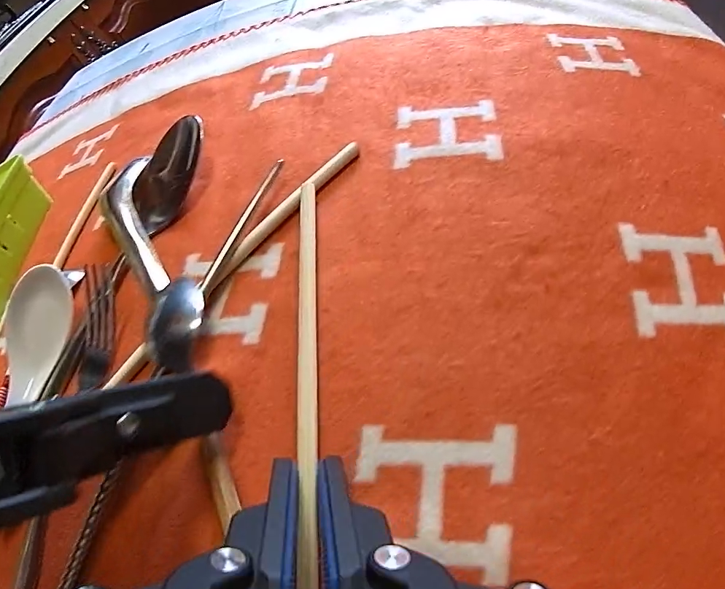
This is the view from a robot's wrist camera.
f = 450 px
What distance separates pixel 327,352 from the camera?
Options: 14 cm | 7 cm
14 cm
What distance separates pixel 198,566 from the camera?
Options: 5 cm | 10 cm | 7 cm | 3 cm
7 cm
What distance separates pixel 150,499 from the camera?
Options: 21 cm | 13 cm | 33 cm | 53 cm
13 cm
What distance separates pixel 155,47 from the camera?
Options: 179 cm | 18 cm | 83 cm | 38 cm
38 cm
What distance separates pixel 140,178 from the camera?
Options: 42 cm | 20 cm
20 cm
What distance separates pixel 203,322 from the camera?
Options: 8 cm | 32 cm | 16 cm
16 cm
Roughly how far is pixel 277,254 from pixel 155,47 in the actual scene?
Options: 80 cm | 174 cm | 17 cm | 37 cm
37 cm
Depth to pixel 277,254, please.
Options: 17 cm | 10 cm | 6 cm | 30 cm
17 cm
